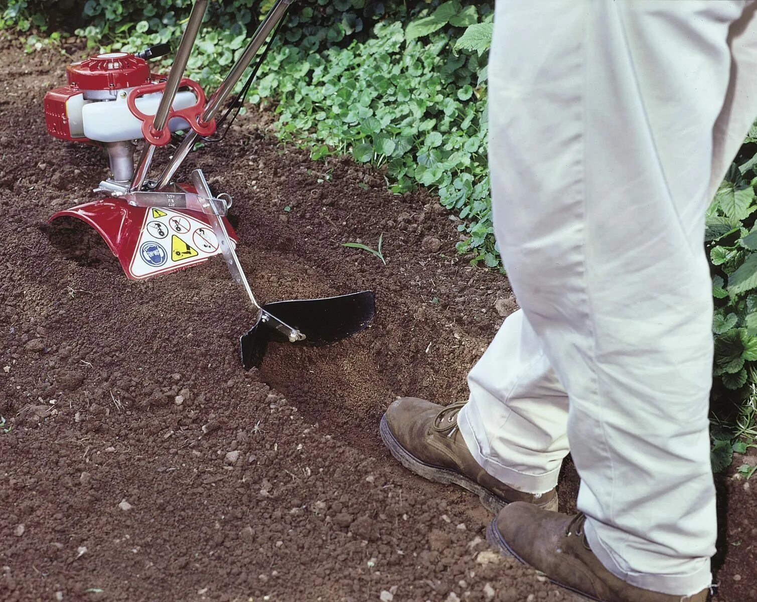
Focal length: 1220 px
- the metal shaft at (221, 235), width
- 0.02 metres
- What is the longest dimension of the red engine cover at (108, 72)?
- 0.16 metres
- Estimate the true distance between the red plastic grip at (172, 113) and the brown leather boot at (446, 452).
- 0.83 metres
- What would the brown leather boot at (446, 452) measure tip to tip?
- 0.31 metres
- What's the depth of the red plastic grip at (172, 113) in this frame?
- 2.23 metres
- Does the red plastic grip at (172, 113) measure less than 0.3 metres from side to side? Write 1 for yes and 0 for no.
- 1
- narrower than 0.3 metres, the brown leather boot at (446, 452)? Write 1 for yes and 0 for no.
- 1
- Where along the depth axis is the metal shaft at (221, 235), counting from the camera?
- 2.25 metres
